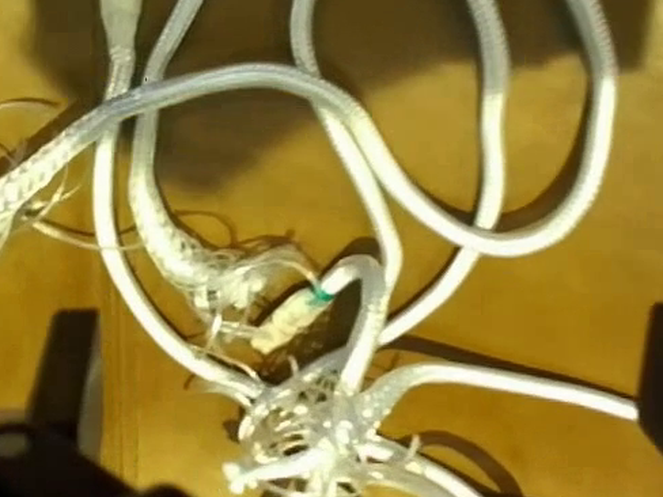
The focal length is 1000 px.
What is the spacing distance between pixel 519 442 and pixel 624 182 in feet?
0.321

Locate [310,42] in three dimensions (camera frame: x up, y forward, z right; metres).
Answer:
(0.056, 0.270, -0.006)

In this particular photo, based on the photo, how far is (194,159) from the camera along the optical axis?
0.291 m

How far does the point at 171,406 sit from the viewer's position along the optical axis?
33.3cm

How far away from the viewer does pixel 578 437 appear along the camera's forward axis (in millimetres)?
347

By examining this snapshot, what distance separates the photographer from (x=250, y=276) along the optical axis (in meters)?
0.309

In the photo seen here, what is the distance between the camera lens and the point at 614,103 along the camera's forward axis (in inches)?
11.29

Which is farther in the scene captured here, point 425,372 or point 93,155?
point 425,372

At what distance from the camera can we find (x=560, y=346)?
32.9cm

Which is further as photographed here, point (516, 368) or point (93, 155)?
point (516, 368)

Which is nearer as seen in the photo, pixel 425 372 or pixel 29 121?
pixel 29 121

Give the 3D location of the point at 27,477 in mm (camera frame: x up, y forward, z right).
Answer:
(-25, 105, -33)

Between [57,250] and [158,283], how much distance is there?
33 mm

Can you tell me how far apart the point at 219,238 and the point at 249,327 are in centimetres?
3.3

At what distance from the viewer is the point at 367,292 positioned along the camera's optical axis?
306 millimetres

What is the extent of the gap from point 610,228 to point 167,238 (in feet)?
0.432

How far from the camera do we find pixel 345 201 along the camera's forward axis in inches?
11.84

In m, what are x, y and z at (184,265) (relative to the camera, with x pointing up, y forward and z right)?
(-0.005, 0.304, -0.046)

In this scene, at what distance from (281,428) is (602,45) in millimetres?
156

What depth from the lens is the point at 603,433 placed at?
0.346 metres

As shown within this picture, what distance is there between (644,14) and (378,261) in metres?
0.100
